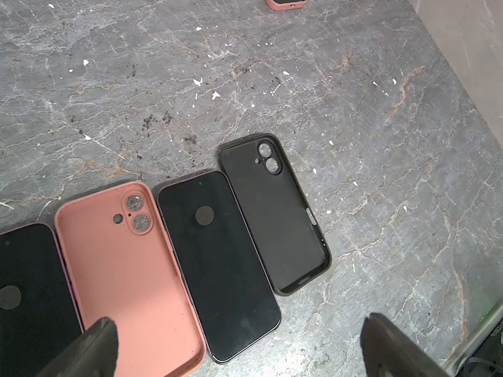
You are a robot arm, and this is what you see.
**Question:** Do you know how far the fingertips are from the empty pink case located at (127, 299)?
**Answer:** approx 16.1 centimeters

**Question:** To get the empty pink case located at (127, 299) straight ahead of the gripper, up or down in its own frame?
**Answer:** down

